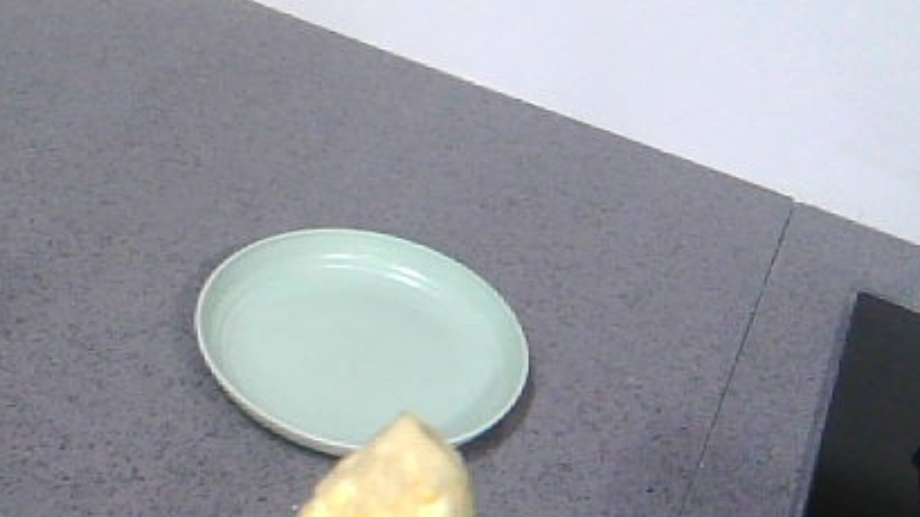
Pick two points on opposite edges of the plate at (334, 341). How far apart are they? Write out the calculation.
Physical span ≈ 19.6 cm
Opposite edges: (201, 341), (525, 341)
Apparent span = 525 - 201 = 324 px
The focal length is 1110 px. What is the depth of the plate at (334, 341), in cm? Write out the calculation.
Distance from the camera = focal length · physical span / apparent span = 1110 · 19.6 / 324 = 67.1 cm
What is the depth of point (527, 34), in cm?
91.3
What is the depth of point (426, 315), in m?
0.703
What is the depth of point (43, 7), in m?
0.939
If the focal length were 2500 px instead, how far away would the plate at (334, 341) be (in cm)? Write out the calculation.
Distance from the camera = focal length · physical span / apparent span = 2500 · 19.6 / 324 = 151.2 cm
